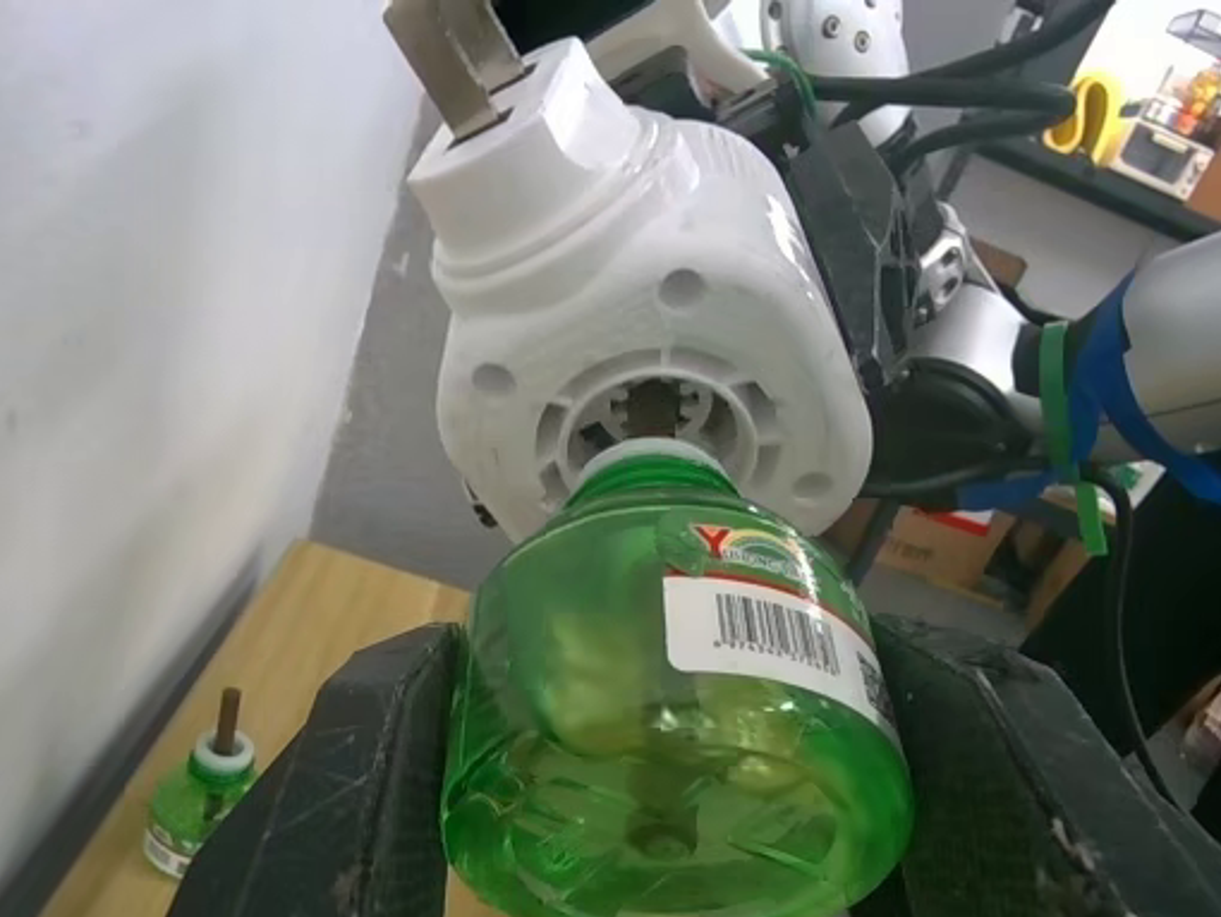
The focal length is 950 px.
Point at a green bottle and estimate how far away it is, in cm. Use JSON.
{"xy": [676, 772], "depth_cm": 7.4}
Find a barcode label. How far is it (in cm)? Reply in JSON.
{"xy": [724, 628], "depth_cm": 7.7}
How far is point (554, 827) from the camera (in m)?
0.081
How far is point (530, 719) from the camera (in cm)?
7.7
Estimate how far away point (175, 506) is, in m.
0.455
